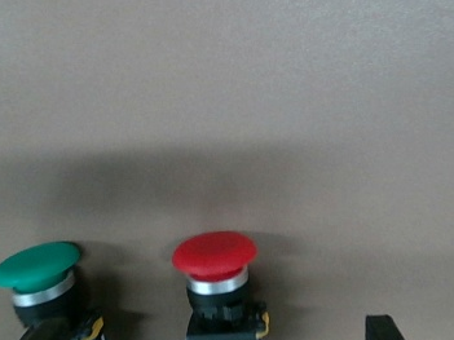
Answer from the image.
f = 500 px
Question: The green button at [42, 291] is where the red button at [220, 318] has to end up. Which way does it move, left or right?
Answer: left

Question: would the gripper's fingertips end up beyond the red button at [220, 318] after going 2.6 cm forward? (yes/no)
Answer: no

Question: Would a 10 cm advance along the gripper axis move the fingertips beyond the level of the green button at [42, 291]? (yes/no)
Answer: yes

